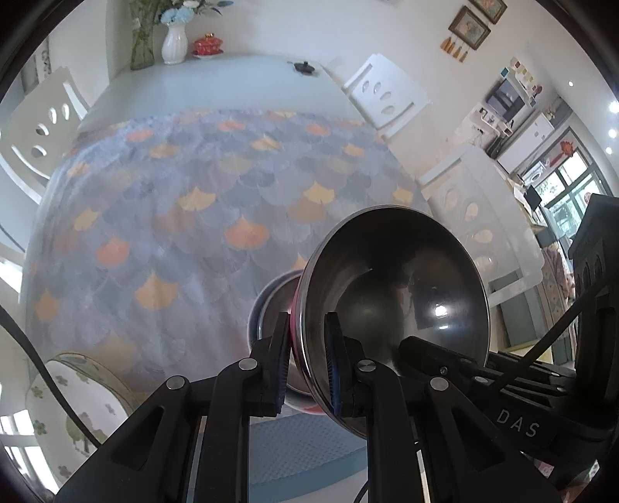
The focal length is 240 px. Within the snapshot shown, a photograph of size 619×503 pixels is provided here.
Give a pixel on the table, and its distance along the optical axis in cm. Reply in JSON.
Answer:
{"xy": [201, 77], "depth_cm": 48.2}

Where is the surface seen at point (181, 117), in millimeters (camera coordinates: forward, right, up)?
(382, -261, 293)

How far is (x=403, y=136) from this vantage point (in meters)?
0.58

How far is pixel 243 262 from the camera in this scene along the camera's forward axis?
0.29m

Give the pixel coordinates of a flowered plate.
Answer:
[77, 406]

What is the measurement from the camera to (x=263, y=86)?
52.5cm

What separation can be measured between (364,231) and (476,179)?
493 millimetres

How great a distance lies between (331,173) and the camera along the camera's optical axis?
415mm

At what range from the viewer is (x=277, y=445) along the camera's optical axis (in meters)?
0.21

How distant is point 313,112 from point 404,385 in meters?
0.61

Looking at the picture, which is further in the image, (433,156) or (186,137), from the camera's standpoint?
(433,156)

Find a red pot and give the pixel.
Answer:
(208, 45)

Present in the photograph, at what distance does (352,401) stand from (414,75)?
4.448 feet

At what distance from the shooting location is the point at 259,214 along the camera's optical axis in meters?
0.33

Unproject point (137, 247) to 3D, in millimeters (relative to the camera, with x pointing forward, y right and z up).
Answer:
(254, -221, 15)

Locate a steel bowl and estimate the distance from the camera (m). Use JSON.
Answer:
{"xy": [391, 306], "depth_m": 0.154}

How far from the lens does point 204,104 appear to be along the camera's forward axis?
422mm

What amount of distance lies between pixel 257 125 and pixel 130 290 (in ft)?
1.27

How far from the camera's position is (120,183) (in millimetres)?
281

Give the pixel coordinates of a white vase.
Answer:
(174,43)

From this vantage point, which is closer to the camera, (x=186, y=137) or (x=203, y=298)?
(x=203, y=298)

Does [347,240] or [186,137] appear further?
[186,137]
